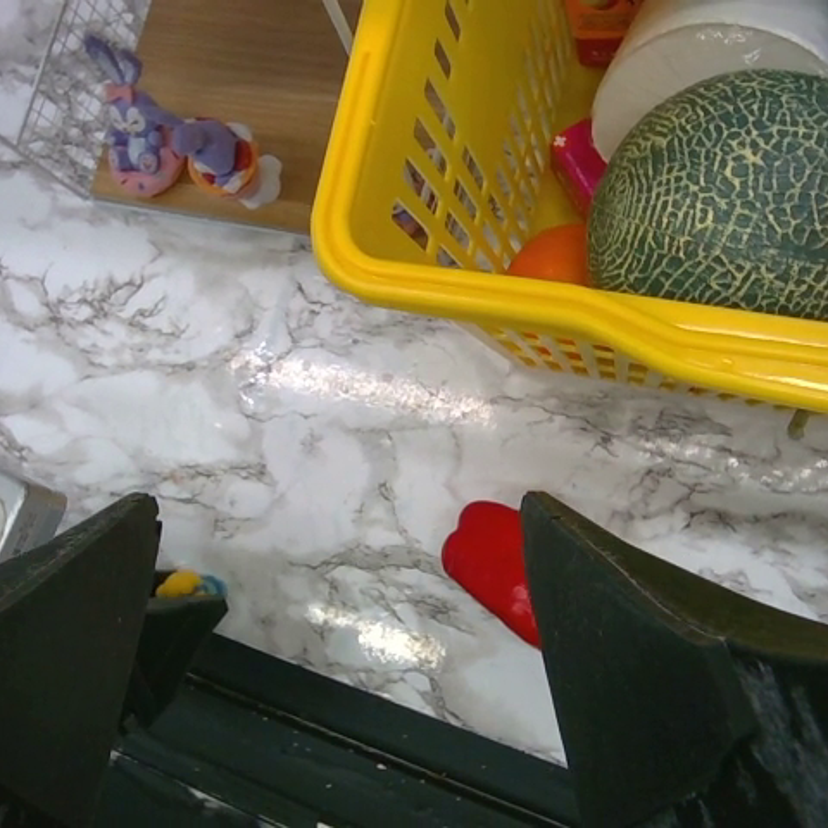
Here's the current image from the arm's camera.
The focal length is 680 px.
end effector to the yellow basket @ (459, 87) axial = 18.7 cm
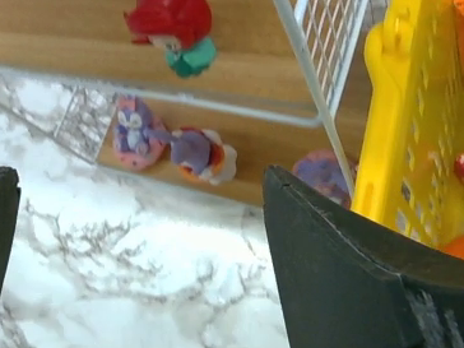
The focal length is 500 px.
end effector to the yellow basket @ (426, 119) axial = 9.0 cm
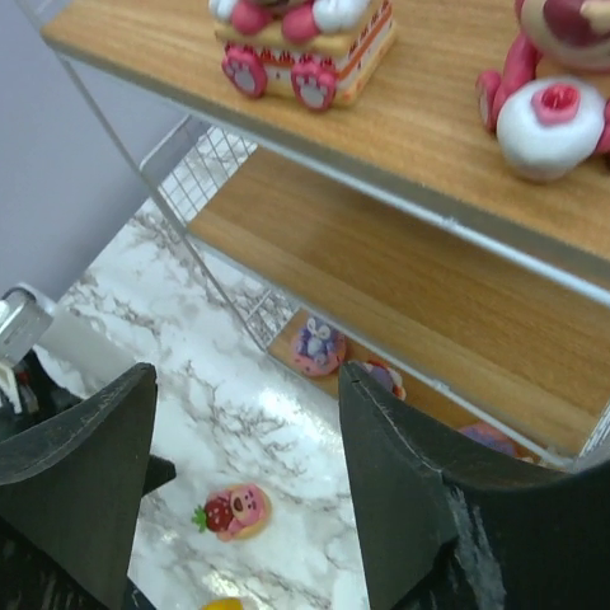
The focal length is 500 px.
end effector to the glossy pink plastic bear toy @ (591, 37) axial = 2.2 cm
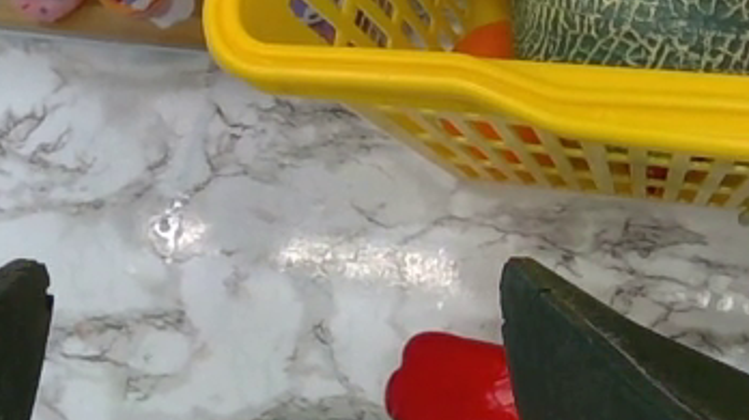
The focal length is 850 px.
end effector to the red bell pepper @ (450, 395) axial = 8.5 cm
